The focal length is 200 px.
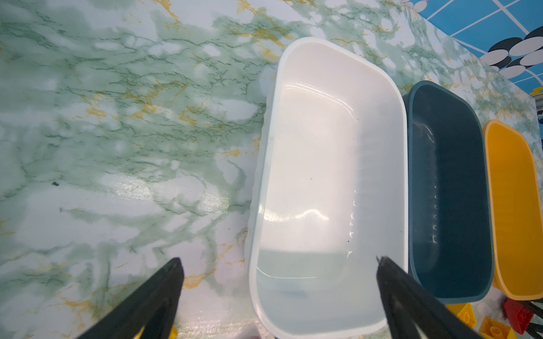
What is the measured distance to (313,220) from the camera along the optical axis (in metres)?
0.237

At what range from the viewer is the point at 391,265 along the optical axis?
0.285 feet

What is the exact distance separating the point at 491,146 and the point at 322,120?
0.374 metres

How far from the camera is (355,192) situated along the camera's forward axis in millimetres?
260

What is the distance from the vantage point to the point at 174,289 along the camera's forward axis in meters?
0.095

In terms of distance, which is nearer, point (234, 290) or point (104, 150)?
point (104, 150)

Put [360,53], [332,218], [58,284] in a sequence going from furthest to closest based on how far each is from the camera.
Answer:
[360,53], [332,218], [58,284]

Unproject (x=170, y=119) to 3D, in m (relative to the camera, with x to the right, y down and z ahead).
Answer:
(-0.098, -0.047, 0.195)

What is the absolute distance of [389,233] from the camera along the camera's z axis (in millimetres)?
218

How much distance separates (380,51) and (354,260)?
305 millimetres

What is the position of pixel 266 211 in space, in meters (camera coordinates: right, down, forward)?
(-0.004, 0.042, 0.218)

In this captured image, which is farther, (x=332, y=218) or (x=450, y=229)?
(x=450, y=229)

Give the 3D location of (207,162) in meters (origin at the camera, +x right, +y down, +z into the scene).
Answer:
(-0.064, -0.008, 0.204)

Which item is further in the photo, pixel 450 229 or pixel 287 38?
pixel 450 229

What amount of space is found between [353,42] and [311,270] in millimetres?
306

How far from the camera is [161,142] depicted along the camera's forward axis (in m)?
0.190

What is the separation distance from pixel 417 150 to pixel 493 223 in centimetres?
12.8

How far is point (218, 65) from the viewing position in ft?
0.704

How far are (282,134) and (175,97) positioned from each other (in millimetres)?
117

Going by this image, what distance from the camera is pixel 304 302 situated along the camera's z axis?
20.0 centimetres

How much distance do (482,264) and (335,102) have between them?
279mm

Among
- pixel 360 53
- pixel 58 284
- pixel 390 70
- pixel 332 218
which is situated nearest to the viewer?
pixel 58 284

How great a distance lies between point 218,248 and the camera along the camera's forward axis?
0.202 metres
